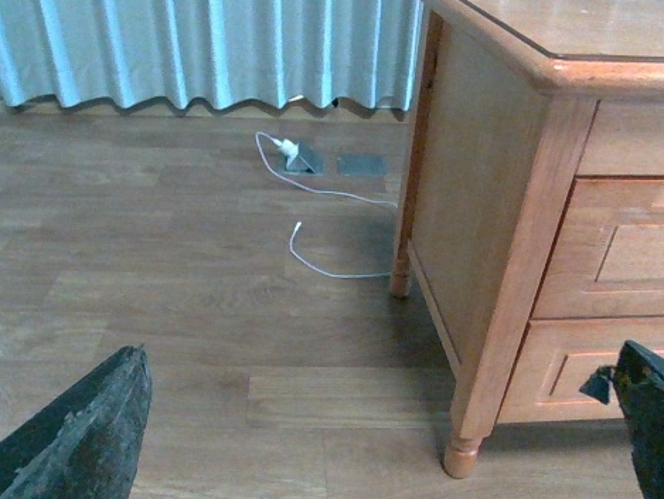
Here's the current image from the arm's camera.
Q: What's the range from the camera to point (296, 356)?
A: 857 millimetres.
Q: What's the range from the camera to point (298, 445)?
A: 720 millimetres.
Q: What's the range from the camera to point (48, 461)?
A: 69 millimetres.
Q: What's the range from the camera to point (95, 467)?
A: 80 millimetres.
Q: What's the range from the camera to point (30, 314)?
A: 906 millimetres.
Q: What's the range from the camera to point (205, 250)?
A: 1076 millimetres.
